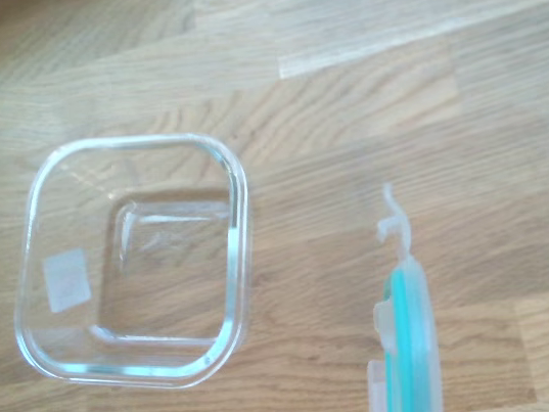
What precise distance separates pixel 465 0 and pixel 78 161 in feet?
0.855

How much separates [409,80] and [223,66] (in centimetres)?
11.8

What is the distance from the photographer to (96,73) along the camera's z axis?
42.0cm

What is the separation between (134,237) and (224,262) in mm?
63

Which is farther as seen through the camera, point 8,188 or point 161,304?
point 8,188

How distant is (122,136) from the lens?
0.403 m

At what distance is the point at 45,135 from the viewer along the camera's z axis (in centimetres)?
42.2

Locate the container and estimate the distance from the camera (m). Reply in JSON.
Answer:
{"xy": [131, 259], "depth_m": 0.382}

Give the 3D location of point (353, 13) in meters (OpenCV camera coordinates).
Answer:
(0.048, -0.117, 0.371)

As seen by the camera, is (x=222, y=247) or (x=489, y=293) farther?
(x=222, y=247)

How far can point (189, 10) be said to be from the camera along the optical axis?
0.408m

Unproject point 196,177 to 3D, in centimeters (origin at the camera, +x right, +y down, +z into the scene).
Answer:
(-4.8, -1.8, 38.0)

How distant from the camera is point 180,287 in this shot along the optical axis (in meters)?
0.367

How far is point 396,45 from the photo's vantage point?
0.358m

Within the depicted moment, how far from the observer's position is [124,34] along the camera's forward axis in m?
0.420

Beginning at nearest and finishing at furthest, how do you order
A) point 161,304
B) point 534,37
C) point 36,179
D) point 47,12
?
point 534,37, point 161,304, point 36,179, point 47,12

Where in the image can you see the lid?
(408, 362)

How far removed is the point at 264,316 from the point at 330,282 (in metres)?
0.043

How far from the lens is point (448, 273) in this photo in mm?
322
